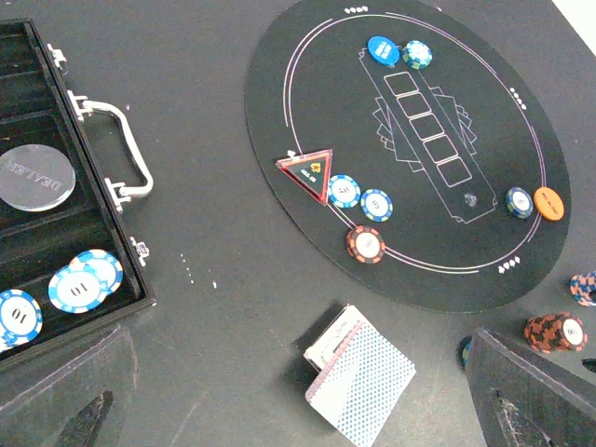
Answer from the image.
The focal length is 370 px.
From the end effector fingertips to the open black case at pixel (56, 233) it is 29 centimeters.
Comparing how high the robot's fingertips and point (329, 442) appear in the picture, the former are higher.
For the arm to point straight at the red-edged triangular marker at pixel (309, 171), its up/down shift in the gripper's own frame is 5 centimeters down.
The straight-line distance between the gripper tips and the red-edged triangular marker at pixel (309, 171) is 32 centimeters.
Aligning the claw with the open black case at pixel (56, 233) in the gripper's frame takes 21 centimeters left and 6 centimeters down.
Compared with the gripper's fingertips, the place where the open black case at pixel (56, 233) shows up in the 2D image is higher.
